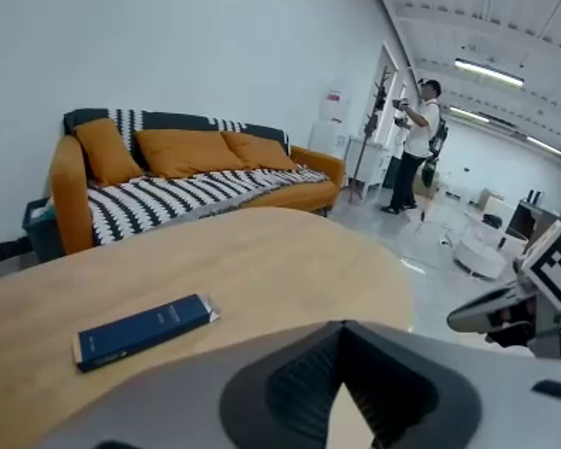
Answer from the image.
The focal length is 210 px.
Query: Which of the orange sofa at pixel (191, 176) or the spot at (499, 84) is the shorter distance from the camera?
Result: orange sofa at pixel (191, 176)
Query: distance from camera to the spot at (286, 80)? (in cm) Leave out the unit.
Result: 161.1
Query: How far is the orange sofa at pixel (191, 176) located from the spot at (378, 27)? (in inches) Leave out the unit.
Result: 125.6
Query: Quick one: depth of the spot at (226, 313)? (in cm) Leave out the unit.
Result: 29.5
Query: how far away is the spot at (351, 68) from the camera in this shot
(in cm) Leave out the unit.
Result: 214.1
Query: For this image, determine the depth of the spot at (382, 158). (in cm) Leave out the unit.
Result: 288.4
